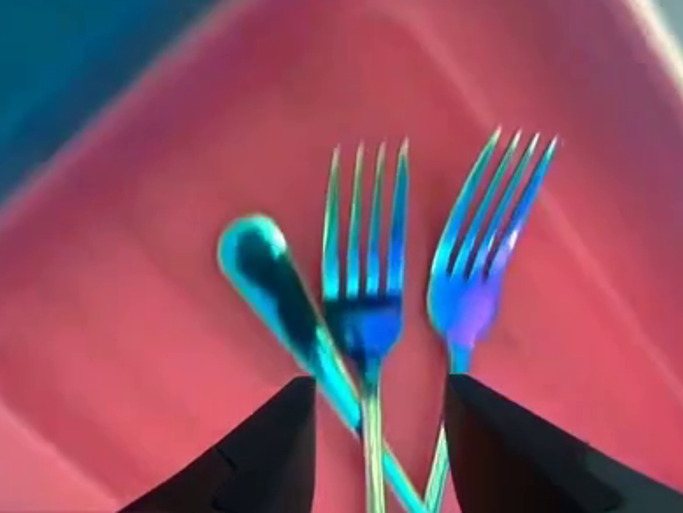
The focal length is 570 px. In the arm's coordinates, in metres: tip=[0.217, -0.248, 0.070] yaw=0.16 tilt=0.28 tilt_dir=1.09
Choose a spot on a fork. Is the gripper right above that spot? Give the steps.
Fork: pixel (464, 287)
Going straight down, the gripper lands at: (331, 329)
Offset right in the picture: about 0.044 m
Offset up in the picture: about 0.012 m
Picture right, in the arm's axes = (cos(yaw), sin(yaw)) = (cos(0.16), sin(0.16)) = (0.987, 0.159)
Picture up, in the arm's axes = (-sin(yaw), cos(yaw)) = (-0.159, 0.987)
Move = offset right * picture right + offset up * picture up = 0.044 * (0.987, 0.159) + 0.012 * (-0.159, 0.987) = (0.042, 0.019) m
New position = tip + move = (0.217, -0.248) + (0.042, 0.019) = (0.259, -0.229) m
Distance to move = sqrt(0.042^2 + 0.019^2) = 0.046 m
Lined up (within 0.02 m)? 0.046 >= 0.02, so no
